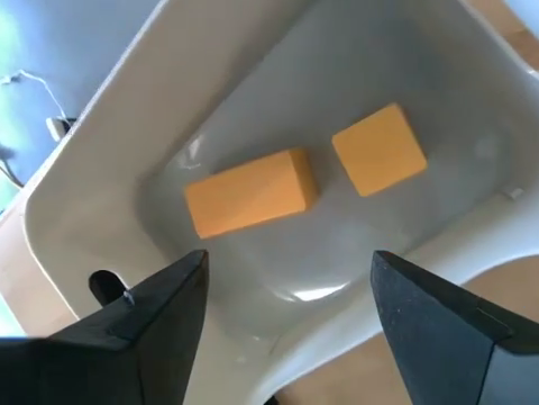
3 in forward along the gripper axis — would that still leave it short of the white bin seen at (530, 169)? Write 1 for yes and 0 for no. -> 0
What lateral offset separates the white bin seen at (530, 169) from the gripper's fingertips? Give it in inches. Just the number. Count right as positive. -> +4.0
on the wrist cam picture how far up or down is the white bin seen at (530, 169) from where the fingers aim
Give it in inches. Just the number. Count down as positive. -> -0.7
